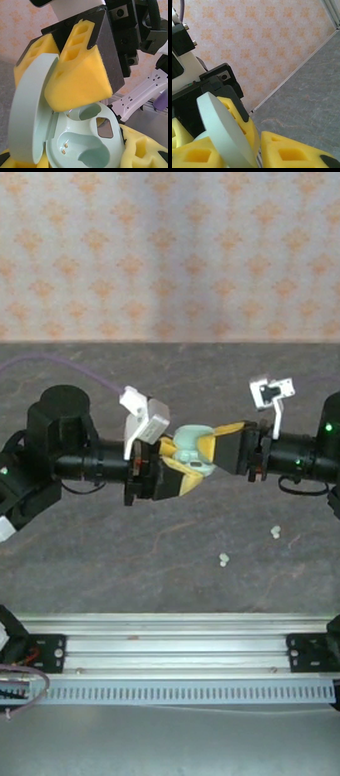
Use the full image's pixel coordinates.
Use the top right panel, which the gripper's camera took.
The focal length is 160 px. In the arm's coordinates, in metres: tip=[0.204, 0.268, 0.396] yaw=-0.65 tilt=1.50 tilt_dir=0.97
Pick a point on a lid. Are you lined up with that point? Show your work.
Lid: at (223, 132)
Spot straight below the gripper: (245, 138)
Gap right in the image ≈ 0.007 m (measured parallel to the ground, though from here the point appears left of the landing spot)
Gap up in the image ≈ -0.016 m (measured parallel to the ground, though from here the point appears above the landing spot)
Image right, in the arm's axes = (cos(yaw), sin(yaw)) = (cos(-0.65), sin(-0.65)) = (0.796, -0.605)
Image up, in the arm's axes = (-sin(yaw), cos(yaw)) = (0.605, 0.796)
Move = gap right × image right + gap up × image up = 0.007 × (0.796, -0.605) + (-0.016) × (0.605, 0.796) = (-0.004, -0.017) m
New position = tip + move = (0.204, 0.268) + (-0.004, -0.017) = (0.200, 0.251) m
Distance to move = √((-0.004)² + (-0.017)²) = 0.017 m
Lined up (within 0.02 m)? 0.017 < 0.02, so yes
